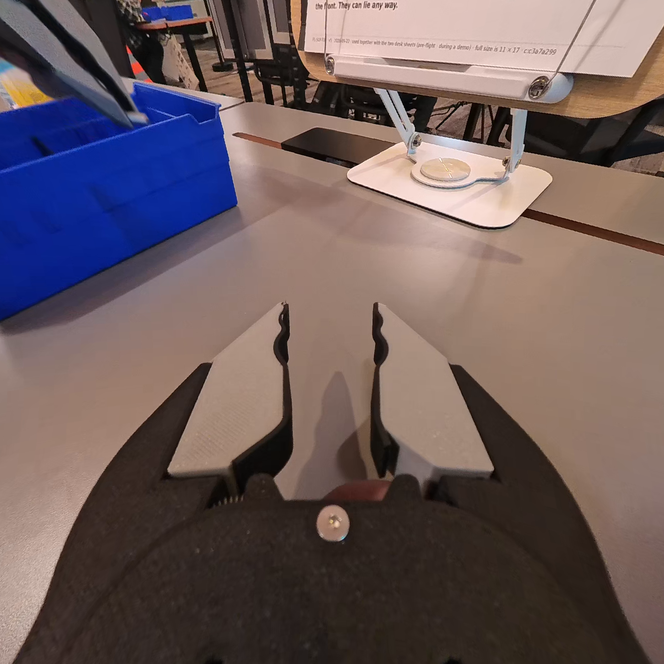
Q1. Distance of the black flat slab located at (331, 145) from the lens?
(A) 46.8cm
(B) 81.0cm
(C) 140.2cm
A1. (A) 46.8cm

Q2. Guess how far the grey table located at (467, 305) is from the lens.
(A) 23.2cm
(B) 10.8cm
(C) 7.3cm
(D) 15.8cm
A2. (A) 23.2cm

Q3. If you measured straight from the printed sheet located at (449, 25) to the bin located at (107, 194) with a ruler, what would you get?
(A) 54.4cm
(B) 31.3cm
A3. (B) 31.3cm

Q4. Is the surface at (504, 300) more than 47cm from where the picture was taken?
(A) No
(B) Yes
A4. (A) No

